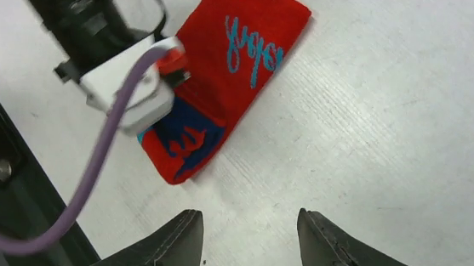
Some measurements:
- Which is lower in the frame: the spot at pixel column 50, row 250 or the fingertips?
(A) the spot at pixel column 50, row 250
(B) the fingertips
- A
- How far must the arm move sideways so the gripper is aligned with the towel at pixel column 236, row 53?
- Left: 1.3 centimeters.
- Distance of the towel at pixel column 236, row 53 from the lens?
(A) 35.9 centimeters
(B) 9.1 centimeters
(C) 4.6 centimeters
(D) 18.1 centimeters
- A
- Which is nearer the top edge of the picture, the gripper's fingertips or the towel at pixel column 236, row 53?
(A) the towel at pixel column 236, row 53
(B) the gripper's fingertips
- A
